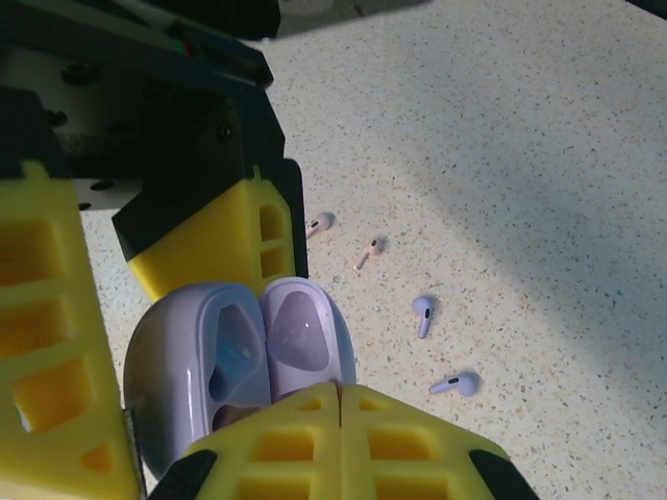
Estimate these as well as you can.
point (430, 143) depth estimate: 39.8 centimetres
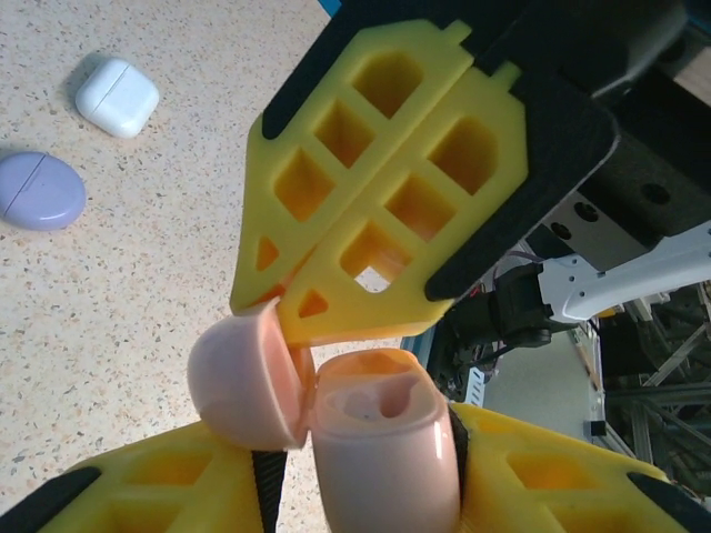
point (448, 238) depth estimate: 7.1 centimetres
